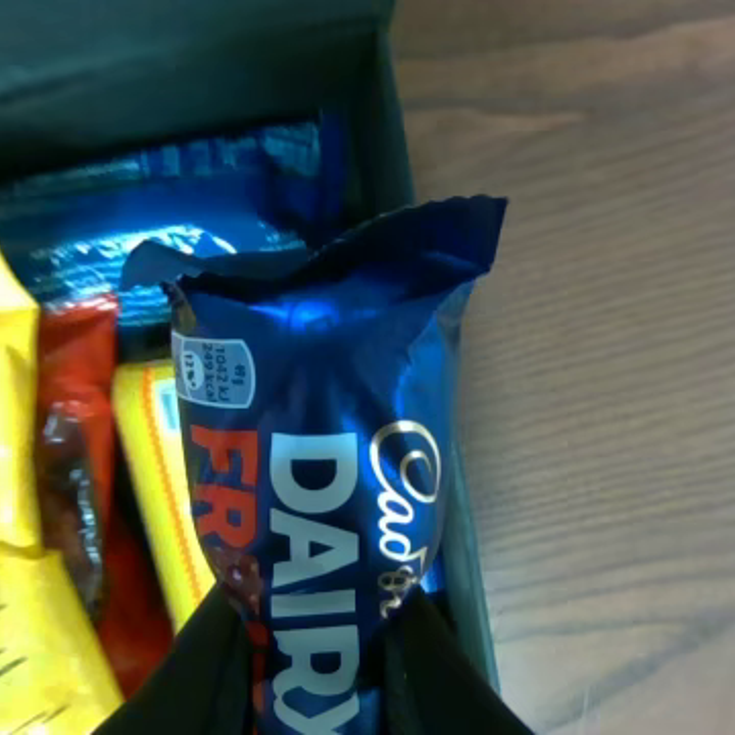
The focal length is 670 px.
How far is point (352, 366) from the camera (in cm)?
7.0
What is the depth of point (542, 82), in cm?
20.2
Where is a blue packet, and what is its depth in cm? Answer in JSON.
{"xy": [313, 337], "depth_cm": 6.9}
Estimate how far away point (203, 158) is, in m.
0.173
